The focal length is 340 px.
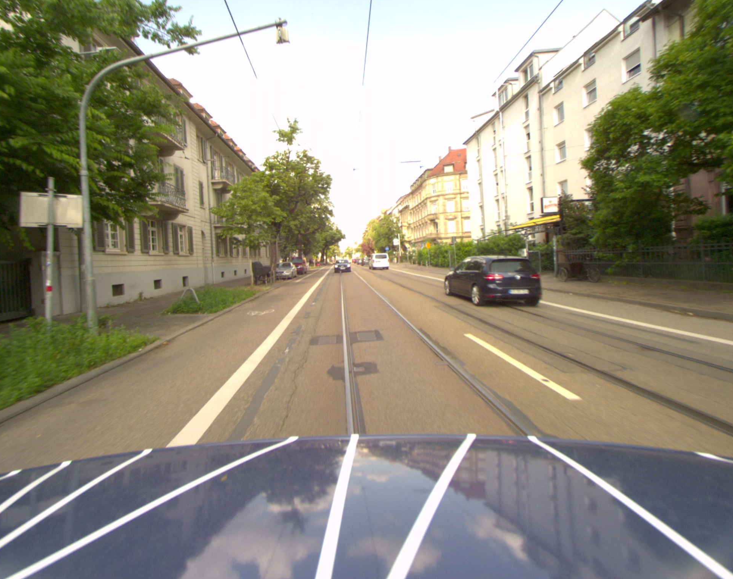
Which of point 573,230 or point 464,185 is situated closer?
point 573,230

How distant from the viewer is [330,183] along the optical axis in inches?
1013

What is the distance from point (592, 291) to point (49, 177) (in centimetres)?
1761

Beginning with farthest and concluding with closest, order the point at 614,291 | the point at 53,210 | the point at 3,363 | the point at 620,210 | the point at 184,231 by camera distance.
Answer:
the point at 184,231, the point at 614,291, the point at 620,210, the point at 53,210, the point at 3,363

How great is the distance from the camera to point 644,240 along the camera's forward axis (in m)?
13.3

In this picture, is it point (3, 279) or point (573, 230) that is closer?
point (3, 279)

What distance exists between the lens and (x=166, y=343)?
7797 mm

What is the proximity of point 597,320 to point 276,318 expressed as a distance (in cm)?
860

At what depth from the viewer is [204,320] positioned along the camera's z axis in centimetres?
1056

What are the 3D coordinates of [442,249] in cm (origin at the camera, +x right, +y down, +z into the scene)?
(792, -429, 3633)

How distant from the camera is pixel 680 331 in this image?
24.9 feet

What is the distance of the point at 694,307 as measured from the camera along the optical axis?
9.60 metres

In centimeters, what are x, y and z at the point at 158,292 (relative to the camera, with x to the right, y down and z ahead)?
(-1013, 12, 1650)

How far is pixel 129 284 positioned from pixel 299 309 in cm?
804

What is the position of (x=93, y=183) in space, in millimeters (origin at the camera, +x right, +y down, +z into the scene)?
(-6295, -2438, 7533)

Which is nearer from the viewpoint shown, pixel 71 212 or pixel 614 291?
pixel 71 212

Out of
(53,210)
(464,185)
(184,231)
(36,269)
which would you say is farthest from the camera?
(464,185)

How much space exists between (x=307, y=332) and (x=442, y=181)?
5850cm

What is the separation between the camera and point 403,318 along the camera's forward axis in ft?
31.8

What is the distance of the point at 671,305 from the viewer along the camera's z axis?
1021cm

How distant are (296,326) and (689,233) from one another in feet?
64.8

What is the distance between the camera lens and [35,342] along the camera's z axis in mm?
6167

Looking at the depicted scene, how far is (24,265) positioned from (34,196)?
149 inches
